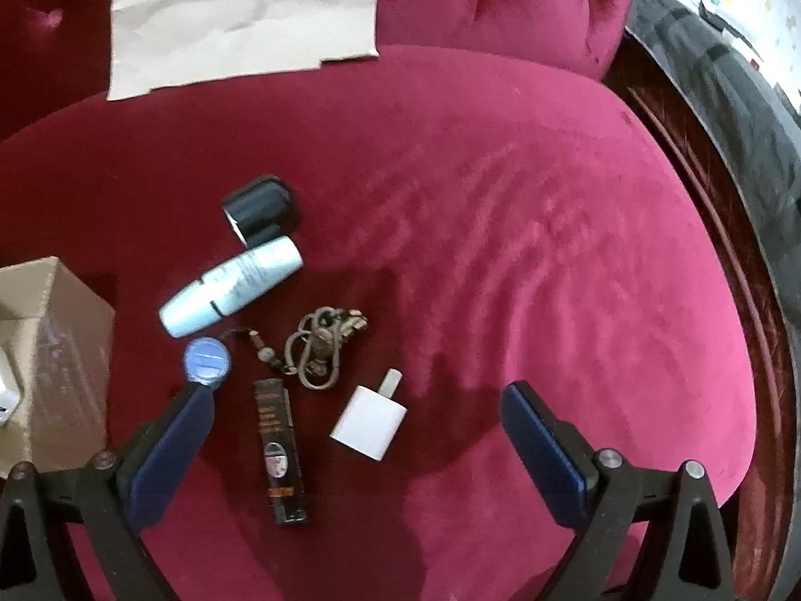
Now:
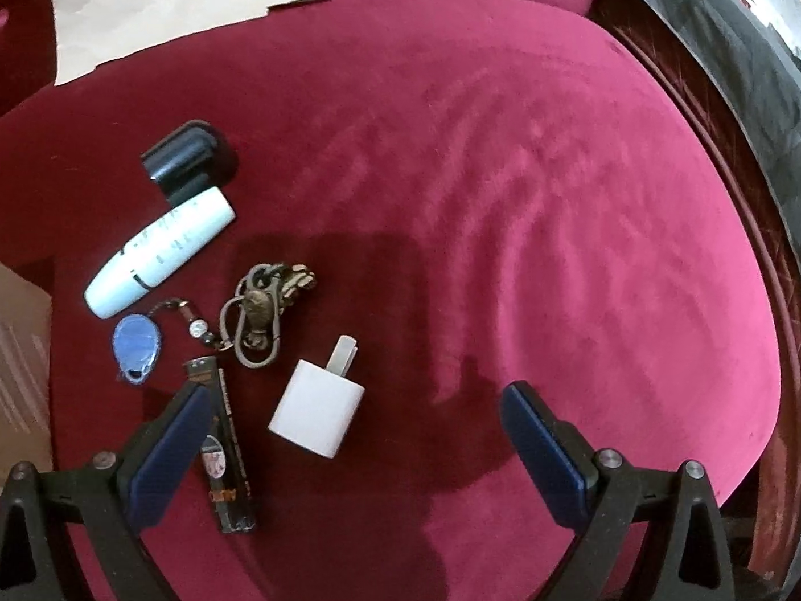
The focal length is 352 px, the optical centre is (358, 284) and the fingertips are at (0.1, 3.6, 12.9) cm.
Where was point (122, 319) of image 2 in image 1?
[195, 340]
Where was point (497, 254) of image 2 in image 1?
[508, 312]
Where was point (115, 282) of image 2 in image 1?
[193, 307]
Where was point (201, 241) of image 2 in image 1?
[273, 282]
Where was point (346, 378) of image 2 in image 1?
[394, 401]
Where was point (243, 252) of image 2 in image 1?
[305, 294]
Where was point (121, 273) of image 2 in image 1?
[200, 301]
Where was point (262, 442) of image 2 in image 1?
[320, 449]
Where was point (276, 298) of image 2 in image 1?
[337, 336]
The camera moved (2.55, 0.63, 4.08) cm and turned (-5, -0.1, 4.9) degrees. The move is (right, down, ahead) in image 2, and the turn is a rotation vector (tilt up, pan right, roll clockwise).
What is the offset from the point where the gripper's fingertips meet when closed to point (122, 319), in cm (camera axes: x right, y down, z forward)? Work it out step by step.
Same point in image 1: (195, 340)
Lens distortion: too large to triangulate
Depth by eye ≈ 14.4 cm
Right of the camera ≈ -11.6 cm
Down from the camera ≈ 1.7 cm
Offset = (right, down, depth) - fingertips = (-11.6, 1.7, 14.4) - (0.1, 3.6, 12.9) = (-11.7, -1.9, 1.5) cm
Between the fingers? no
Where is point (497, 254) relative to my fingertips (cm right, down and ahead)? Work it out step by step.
Same point in image 1: (508, 312)
Lens distortion: too large to triangulate
Depth by eye ≈ 16.8 cm
Right of the camera ≈ 7.0 cm
Down from the camera ≈ -1.5 cm
Offset = (right, down, depth) - fingertips = (7.0, -1.5, 16.8) - (0.1, 3.6, 12.9) = (6.9, -5.1, 3.9) cm
Between the fingers? no
